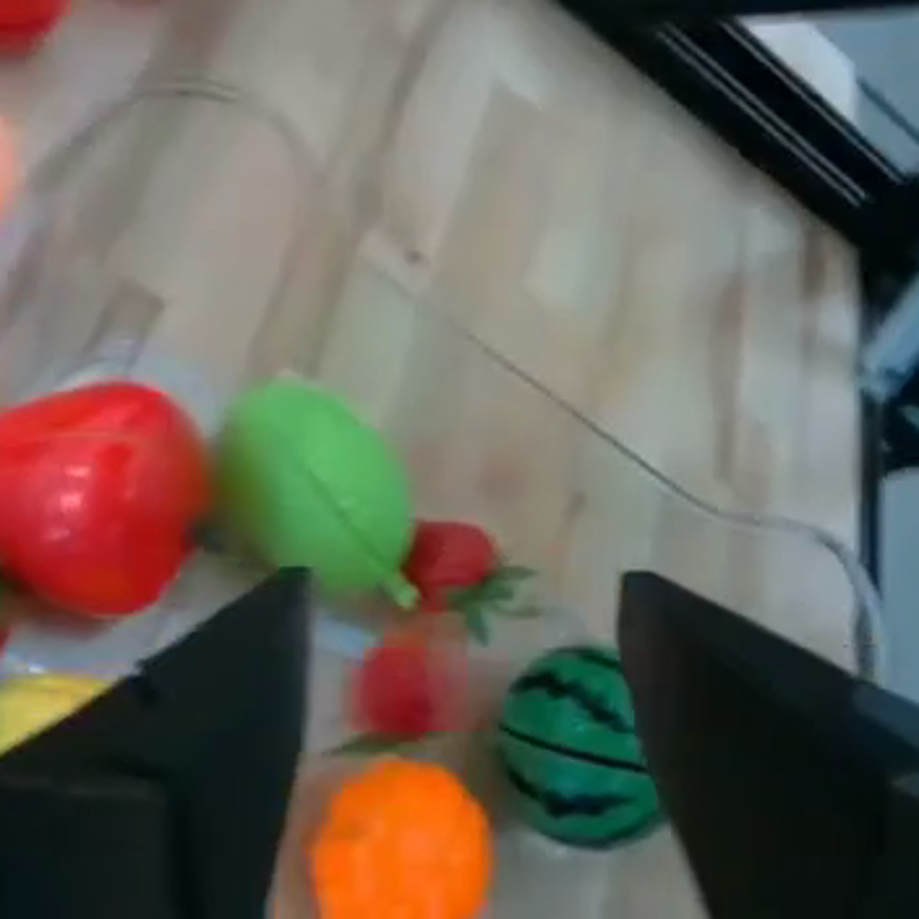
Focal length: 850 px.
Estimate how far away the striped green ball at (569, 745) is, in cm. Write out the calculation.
Physical size ≈ 5.9 cm
Edge pixels: (544, 653), (597, 847)
Apparent size = √((597 - 544)² + (847 - 653)²) = 201 px
Distance = focal length × physical size / apparent size = 850 × 5.9 / 201 = 25.0 cm
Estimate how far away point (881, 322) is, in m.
0.499
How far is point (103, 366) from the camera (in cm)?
26.2
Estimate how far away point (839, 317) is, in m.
0.496
